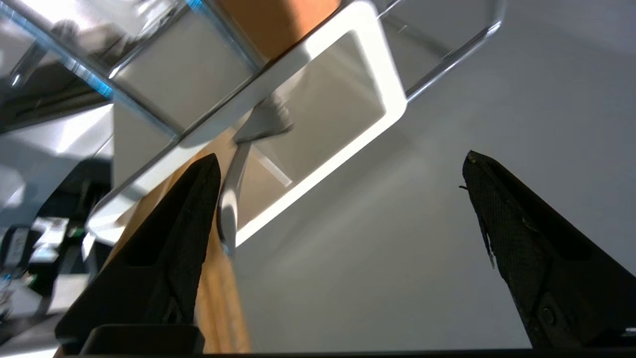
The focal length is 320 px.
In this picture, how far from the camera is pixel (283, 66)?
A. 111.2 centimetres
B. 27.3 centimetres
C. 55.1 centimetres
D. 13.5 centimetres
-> D
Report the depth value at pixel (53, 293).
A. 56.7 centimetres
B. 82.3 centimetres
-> A
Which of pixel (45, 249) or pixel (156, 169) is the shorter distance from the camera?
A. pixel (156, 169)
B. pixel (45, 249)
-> A
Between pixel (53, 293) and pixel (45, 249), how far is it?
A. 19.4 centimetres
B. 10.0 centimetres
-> B
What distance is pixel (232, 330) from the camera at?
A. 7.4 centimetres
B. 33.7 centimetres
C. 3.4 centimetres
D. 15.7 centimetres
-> D
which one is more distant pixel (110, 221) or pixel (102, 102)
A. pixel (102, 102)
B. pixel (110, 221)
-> A
